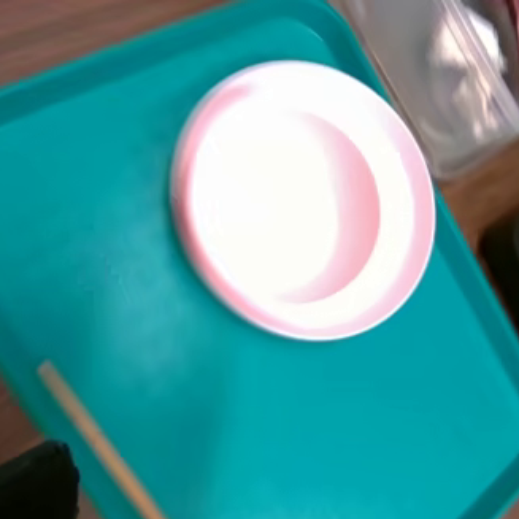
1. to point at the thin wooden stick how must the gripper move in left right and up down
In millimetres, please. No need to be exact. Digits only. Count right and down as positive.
(-112, 162)
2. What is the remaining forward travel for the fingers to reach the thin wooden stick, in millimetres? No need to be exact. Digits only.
145
